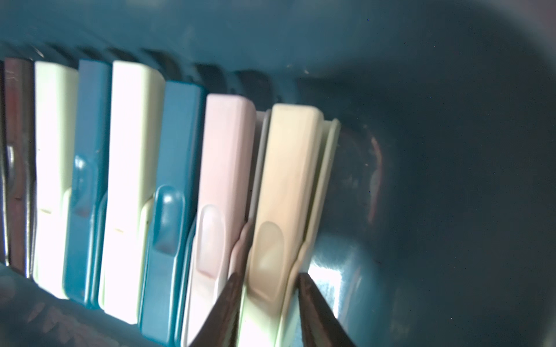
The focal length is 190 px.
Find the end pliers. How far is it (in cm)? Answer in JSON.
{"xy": [285, 186], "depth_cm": 8.6}
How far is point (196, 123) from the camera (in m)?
0.099
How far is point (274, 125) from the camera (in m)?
0.086
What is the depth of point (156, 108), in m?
0.103
